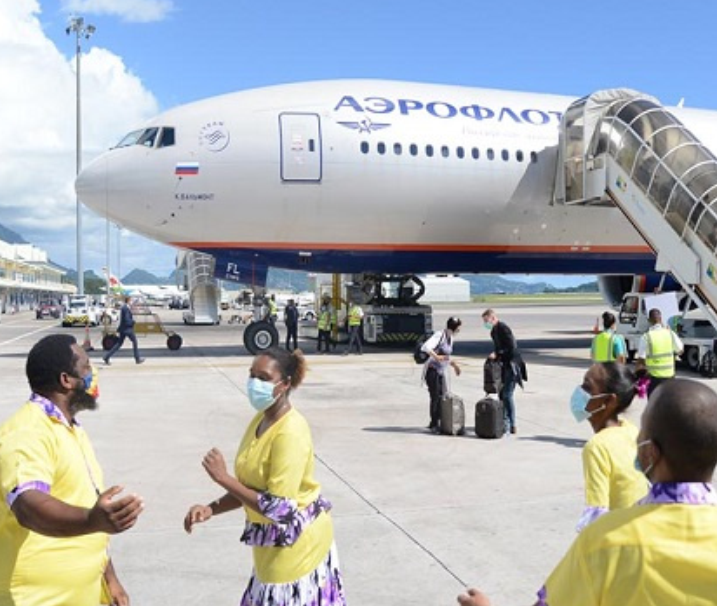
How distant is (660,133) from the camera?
1636 centimetres

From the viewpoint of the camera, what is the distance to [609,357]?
10.1 m

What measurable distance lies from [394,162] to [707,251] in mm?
6750

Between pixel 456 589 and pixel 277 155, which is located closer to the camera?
pixel 456 589

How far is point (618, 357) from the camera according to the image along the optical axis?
36.4 feet

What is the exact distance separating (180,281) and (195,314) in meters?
36.8

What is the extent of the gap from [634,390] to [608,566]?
73.9 inches

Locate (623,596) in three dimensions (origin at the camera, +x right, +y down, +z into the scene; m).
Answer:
(0.63, 0.70, 1.96)

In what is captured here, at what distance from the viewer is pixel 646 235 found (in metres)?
16.2

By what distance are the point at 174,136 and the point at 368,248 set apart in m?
4.94

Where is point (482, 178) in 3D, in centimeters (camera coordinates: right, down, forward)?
(284, -284, 1853)

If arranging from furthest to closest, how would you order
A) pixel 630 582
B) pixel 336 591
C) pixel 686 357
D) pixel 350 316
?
pixel 350 316
pixel 686 357
pixel 336 591
pixel 630 582

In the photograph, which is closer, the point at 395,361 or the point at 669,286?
the point at 395,361

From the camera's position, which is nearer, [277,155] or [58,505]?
[58,505]

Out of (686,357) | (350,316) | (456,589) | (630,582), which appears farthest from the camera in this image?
(350,316)

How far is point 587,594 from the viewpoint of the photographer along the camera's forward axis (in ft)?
6.61

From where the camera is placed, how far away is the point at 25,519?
2.56 m

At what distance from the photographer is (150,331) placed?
30535 millimetres

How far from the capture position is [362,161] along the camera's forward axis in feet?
58.1

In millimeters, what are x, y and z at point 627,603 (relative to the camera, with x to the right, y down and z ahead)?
(641, 714, 1953)

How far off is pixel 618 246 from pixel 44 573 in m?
19.6

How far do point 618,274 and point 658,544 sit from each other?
67.8ft

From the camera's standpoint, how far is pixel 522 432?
33.6 feet
